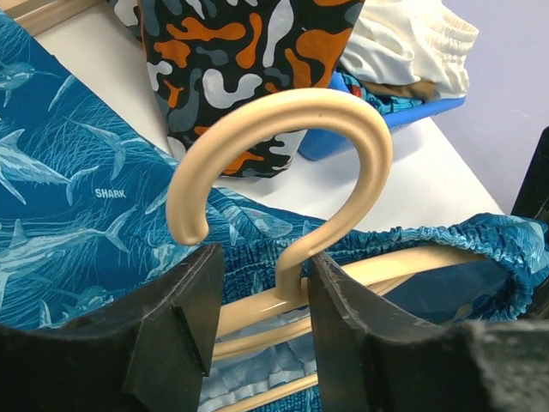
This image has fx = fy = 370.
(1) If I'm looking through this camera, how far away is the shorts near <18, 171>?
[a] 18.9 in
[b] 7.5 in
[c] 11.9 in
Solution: [c]
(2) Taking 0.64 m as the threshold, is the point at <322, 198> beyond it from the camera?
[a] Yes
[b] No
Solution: [b]
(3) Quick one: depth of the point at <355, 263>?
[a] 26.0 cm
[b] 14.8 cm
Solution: [b]
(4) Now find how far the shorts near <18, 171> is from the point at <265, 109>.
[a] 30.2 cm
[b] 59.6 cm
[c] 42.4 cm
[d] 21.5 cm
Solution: [a]
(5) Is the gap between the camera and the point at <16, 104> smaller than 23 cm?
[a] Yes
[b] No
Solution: [b]
